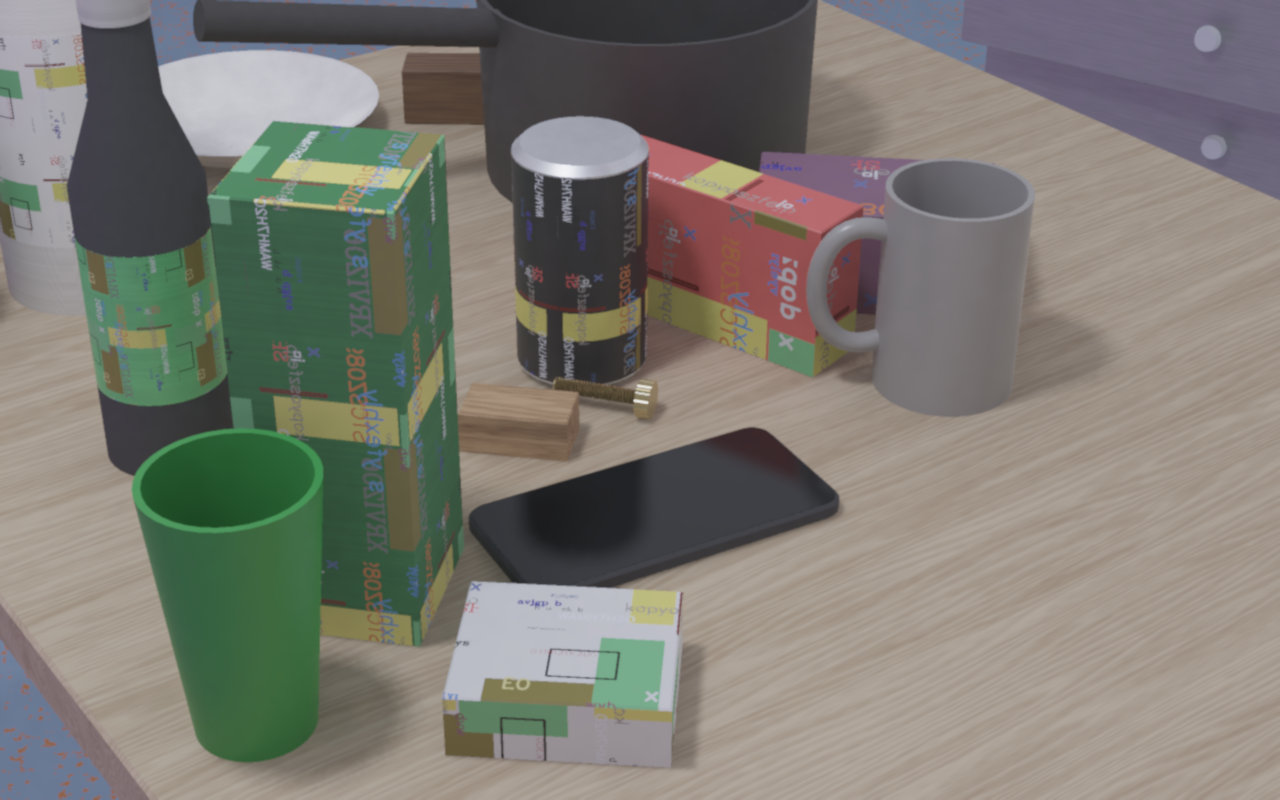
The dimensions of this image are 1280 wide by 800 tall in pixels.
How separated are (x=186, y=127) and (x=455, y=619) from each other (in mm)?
541

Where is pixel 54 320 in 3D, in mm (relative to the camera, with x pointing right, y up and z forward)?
(-308, 42, 1064)

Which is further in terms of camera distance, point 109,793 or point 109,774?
point 109,793

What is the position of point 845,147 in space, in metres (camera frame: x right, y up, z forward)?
(0.128, 0.158, 1.260)

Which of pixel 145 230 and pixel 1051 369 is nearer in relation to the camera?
pixel 145 230

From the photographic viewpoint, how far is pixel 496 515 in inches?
35.31

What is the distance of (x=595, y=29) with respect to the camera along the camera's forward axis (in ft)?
4.221

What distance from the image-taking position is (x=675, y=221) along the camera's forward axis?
1031 mm

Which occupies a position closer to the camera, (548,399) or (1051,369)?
(548,399)

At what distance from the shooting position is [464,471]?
3.091 ft

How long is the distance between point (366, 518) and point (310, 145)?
148 mm

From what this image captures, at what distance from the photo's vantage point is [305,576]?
0.735 metres

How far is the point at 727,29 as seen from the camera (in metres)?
1.277

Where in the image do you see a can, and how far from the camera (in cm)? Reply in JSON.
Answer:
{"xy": [581, 249], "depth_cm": 96.1}

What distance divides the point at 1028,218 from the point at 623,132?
0.648ft

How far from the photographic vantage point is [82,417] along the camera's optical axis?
0.981 meters

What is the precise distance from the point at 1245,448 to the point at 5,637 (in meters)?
0.575

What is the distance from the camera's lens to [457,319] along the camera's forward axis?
1.067 metres
